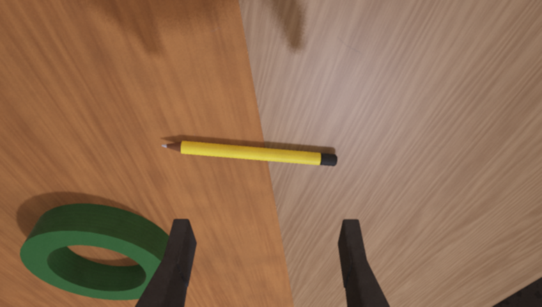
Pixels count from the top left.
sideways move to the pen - Left: 0.010 metres
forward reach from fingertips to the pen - 0.070 metres
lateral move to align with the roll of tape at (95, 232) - Left: 0.122 metres
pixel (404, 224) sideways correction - Right: 0.107 metres
